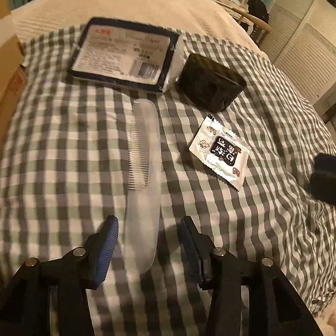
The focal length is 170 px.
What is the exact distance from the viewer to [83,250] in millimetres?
72

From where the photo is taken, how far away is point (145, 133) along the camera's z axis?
0.147m

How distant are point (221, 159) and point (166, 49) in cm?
12.6

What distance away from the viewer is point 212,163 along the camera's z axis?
0.490ft

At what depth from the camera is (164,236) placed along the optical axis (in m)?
0.118

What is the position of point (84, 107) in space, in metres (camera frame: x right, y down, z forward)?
(-0.078, -0.059, 0.141)

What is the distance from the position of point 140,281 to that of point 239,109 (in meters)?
0.217

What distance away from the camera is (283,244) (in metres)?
0.132

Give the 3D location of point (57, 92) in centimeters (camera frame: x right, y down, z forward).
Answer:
(-11.4, -8.3, 13.9)

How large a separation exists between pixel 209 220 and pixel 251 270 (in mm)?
64

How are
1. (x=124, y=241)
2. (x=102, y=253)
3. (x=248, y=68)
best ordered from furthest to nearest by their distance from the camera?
1. (x=248, y=68)
2. (x=124, y=241)
3. (x=102, y=253)

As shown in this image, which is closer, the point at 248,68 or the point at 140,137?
the point at 140,137

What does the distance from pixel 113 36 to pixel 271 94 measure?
0.767 ft

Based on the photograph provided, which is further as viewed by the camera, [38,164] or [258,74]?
[258,74]

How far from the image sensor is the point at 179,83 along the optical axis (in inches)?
6.78

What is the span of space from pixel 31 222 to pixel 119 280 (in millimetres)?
79

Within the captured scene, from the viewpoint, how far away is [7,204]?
90mm

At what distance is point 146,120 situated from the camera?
5.96 inches

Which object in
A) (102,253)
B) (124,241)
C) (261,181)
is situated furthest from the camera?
(261,181)

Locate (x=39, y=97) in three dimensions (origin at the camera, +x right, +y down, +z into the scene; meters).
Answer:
(-0.133, -0.078, 0.130)

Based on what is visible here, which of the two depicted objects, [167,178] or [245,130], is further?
[245,130]

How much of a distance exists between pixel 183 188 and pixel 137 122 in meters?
0.072

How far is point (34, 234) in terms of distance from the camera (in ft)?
0.295
